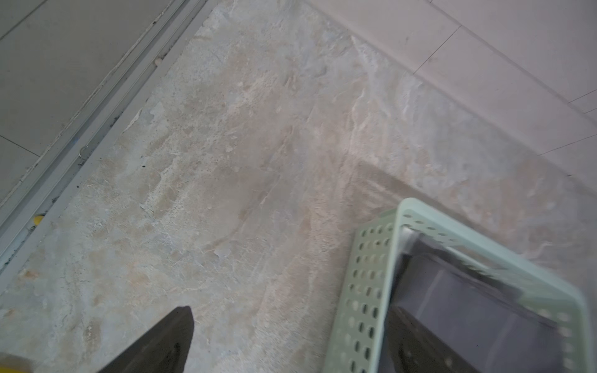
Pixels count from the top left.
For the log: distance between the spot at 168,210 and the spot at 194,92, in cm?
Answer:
Just about 13.5cm.
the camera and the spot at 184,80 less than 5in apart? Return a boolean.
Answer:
false
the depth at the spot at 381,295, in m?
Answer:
Roughly 0.173m.
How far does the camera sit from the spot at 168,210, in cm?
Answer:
Close to 21.0cm.
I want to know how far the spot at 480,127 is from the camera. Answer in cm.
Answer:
Estimated at 38.2cm.
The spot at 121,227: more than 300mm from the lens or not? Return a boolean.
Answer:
false
